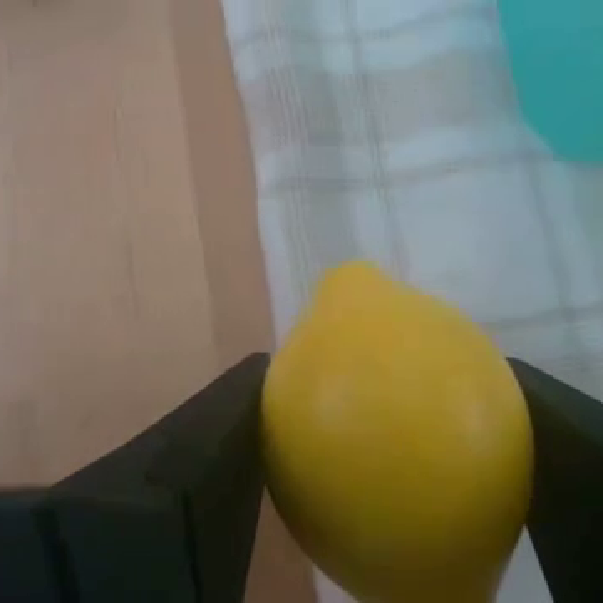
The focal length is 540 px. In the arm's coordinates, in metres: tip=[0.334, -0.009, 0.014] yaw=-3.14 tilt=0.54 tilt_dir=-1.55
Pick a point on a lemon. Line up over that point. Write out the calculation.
Lemon: at (399, 453)
Going straight down, the gripper lands at: (388, 388)
Offset right in the picture ≈ -0.002 m
Offset up in the picture ≈ -0.009 m
Picture right, in the arm's axes = (cos(yaw), sin(yaw)) = (cos(-3.14), sin(-3.14)) = (-1.000, -0.002)
Picture up, in the arm's axes = (-sin(yaw), cos(yaw)) = (0.002, -1.000)
Move = offset right × picture right + offset up × picture up = -0.002 × (-1.000, -0.002) + (-0.009) × (0.002, -1.000) = (0.002, 0.009) m
Target = tip + move = (0.334, -0.009) + (0.002, 0.009) = (0.336, 0.000) m
Length of the move = √(0.002² + 0.009²) = 0.009 m
Lined up to begin with (within 0.02 m)? 0.009 < 0.02, so yes
